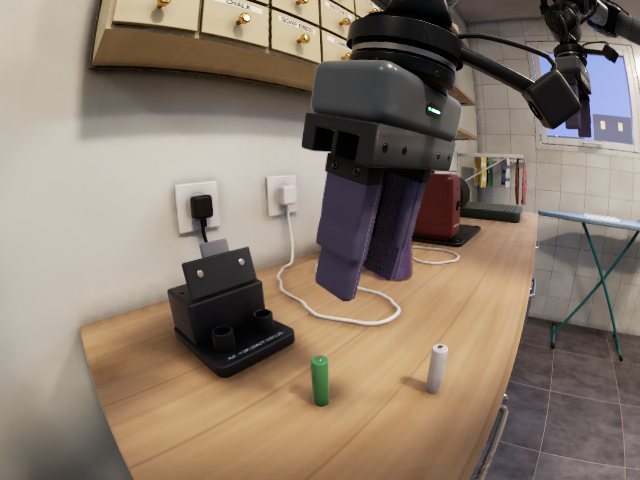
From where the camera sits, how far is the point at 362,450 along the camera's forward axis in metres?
0.18

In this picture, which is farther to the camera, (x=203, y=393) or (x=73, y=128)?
(x=73, y=128)

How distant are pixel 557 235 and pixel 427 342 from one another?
2.14m

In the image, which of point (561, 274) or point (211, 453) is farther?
point (561, 274)

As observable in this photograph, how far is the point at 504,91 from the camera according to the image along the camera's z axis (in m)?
1.76

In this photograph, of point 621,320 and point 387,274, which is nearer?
point 387,274

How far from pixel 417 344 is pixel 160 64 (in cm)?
55.2

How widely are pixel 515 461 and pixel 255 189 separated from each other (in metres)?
1.39

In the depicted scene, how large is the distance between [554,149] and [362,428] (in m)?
2.32

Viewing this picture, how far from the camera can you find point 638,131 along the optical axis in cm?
111.2

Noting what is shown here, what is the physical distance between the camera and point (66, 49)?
0.27m

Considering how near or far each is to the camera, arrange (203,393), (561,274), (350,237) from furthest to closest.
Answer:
1. (561,274)
2. (203,393)
3. (350,237)

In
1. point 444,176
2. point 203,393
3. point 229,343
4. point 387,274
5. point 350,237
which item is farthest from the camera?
point 444,176

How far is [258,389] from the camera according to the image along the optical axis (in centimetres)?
25.9

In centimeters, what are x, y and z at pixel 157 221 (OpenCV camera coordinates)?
(-26.9, -3.1, 44.5)

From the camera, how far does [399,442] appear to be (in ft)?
0.61

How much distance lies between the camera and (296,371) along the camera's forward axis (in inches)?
11.32

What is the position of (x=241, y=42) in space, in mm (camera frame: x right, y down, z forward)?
(-117, -293, 367)

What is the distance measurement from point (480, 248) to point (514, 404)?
42.02 inches

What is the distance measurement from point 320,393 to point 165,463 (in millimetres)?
142

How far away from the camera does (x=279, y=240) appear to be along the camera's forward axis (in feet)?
2.15

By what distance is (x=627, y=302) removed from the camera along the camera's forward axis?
134.7 cm

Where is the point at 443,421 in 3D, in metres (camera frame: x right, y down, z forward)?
(0.102, 0.150, 0.202)
